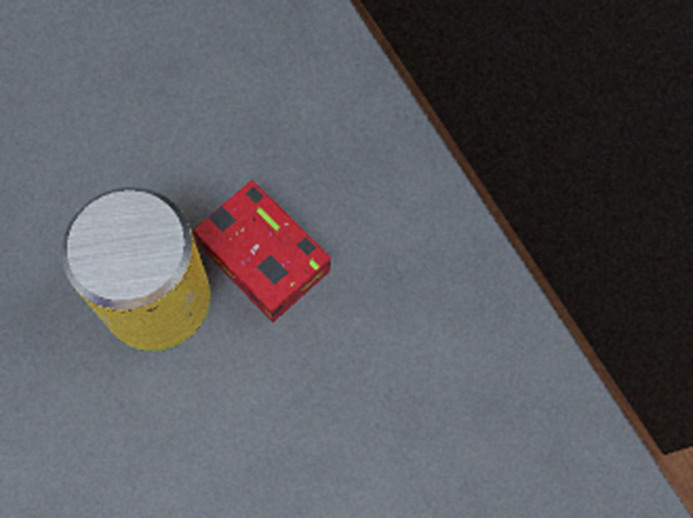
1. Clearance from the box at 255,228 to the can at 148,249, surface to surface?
0.9 centimeters.
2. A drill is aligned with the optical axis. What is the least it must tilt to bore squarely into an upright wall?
71 deg.
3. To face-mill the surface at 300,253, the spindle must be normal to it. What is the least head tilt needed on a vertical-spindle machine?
0 deg.
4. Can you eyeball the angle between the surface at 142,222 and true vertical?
90 deg.
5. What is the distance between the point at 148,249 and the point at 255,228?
10.6 centimeters.
